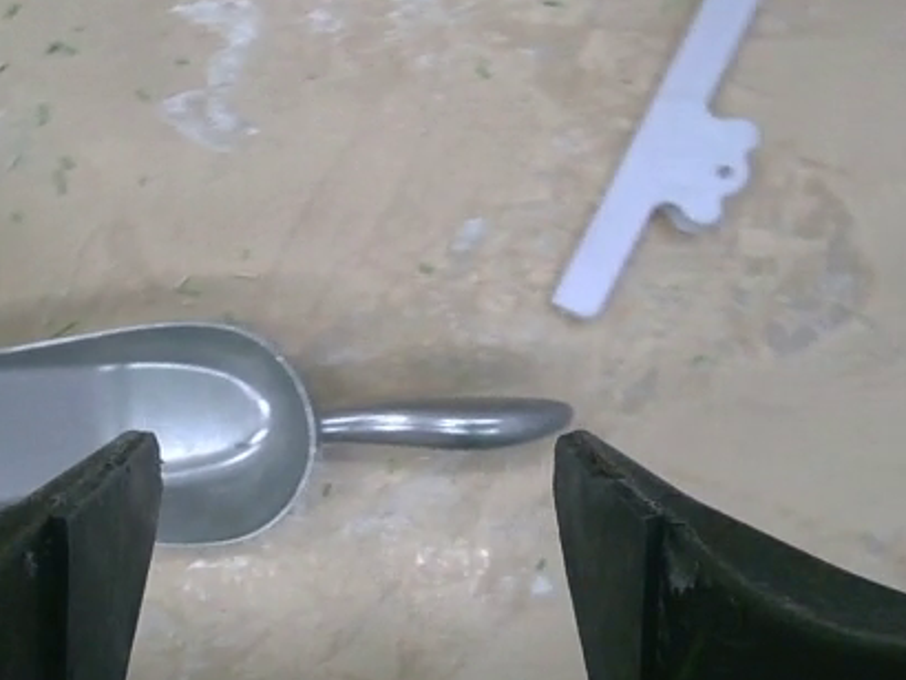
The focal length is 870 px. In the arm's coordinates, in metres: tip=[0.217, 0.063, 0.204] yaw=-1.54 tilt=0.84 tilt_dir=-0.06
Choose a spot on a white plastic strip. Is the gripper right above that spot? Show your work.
White plastic strip: at (659, 182)
Spot straight below the gripper: (311, 369)
Offset right in the picture ~ 0.138 m
Offset up in the picture ~ 0.074 m
Picture right, in the arm's axes = (cos(yaw), sin(yaw)) = (cos(-1.54), sin(-1.54)) = (0.031, -1.000)
Picture up, in the arm's axes = (-sin(yaw), cos(yaw)) = (1.000, 0.031)
Move = offset right * picture right + offset up * picture up = 0.138 * (0.031, -1.000) + 0.074 * (1.000, 0.031) = (0.078, -0.136) m
Goal = tip + move = (0.217, 0.063) + (0.078, -0.136) = (0.295, -0.073) m
Distance to move = sqrt(0.078**2 + (-0.136)**2) = 0.157 m
Lined up (within 0.02 m)? 0.157 >= 0.02, so no
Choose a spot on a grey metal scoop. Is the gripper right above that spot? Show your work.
Grey metal scoop: at (96, 396)
Spot straight below the gripper: (311, 369)
Offset right in the picture ~ -0.082 m
Offset up in the picture ~ -0.008 m
Picture right, in the arm's axes = (cos(yaw), sin(yaw)) = (cos(-1.54), sin(-1.54)) = (0.031, -1.000)
Picture up, in the arm's axes = (-sin(yaw), cos(yaw)) = (1.000, 0.031)
Move = offset right * picture right + offset up * picture up = -0.082 * (0.031, -1.000) + (-0.008) * (1.000, 0.031) = (-0.011, 0.082) m
Goal = tip + move = (0.217, 0.063) + (-0.011, 0.082) = (0.206, 0.145) m
Distance to move = sqrt((-0.011)**2 + 0.082**2) = 0.083 m
Lined up (within 0.02 m)? 0.083 >= 0.02, so no
